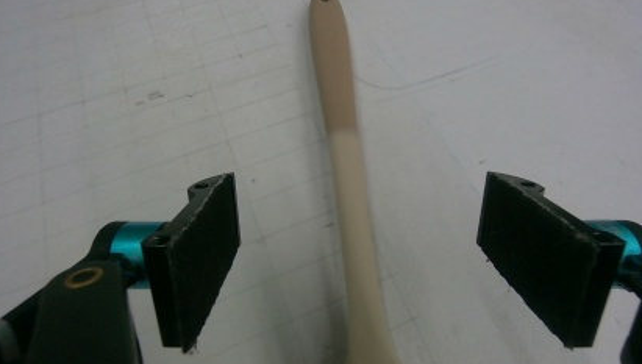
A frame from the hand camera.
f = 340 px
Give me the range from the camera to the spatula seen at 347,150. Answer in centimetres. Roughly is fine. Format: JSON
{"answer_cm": 18}
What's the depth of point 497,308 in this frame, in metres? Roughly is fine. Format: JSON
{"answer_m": 0.14}
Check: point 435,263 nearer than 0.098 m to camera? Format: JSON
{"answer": false}
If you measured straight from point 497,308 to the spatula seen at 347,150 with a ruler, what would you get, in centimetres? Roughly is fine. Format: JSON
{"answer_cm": 10}
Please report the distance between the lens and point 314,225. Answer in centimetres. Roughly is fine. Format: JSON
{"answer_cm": 16}
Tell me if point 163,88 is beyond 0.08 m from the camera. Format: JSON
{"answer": true}
